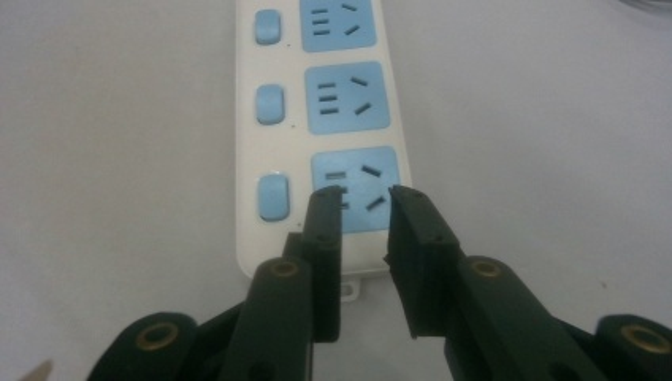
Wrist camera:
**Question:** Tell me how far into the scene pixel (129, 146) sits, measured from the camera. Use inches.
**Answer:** approx. 7.0 in

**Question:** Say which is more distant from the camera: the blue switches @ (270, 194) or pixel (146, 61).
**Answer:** pixel (146, 61)

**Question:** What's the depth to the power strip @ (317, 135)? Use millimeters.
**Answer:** approx. 144 mm

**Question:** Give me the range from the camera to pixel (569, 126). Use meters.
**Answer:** approx. 0.174 m

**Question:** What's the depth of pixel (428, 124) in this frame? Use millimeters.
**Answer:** approx. 176 mm

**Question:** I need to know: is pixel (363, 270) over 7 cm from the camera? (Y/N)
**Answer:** Y

